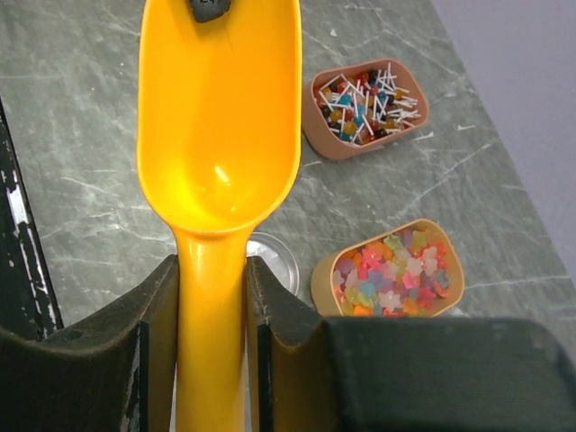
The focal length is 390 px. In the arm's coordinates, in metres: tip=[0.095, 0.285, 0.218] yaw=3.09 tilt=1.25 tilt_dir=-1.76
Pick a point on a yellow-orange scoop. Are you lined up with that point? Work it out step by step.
Yellow-orange scoop: pixel (220, 67)
Going straight down, the gripper lands at: (216, 263)
Gap right in the image ≈ -0.007 m
Gap up in the image ≈ 0.074 m
Image right, in the arm's axes = (cos(yaw), sin(yaw)) = (cos(3.09), sin(3.09)) = (-0.999, 0.052)
Image up, in the arm's axes = (-sin(yaw), cos(yaw)) = (-0.052, -0.999)
Move = gap right × image right + gap up × image up = -0.007 × (-0.999, 0.052) + 0.074 × (-0.052, -0.999) = (0.003, -0.074) m
New position = tip + move = (0.095, 0.285) + (0.003, -0.074) = (0.098, 0.211) m
Distance to move = √(0.003² + (-0.074)²) = 0.074 m
Lined up (within 0.02 m)? 0.074 ≥ 0.02, so no
